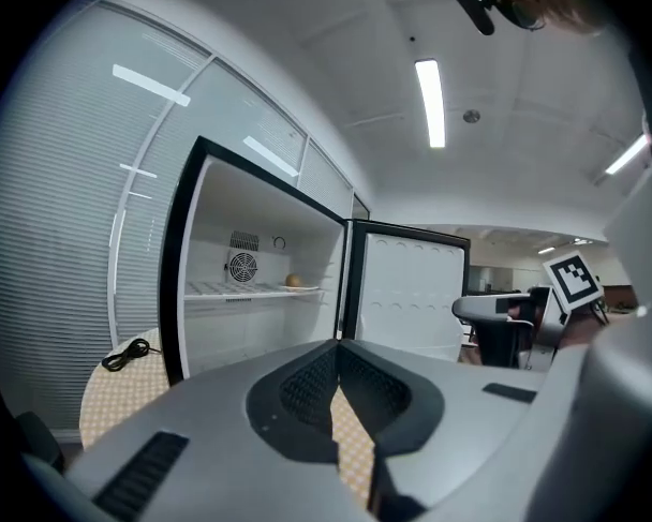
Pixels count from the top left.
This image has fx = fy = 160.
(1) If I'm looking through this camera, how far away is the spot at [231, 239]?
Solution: 40.5 centimetres
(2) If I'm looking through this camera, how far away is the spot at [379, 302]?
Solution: 44.0 centimetres
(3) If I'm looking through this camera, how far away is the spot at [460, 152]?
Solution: 216.7 centimetres
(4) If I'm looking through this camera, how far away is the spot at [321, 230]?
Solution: 48.2 centimetres
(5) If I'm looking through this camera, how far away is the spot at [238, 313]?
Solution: 42.7 centimetres
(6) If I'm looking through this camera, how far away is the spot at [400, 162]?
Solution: 283.6 centimetres
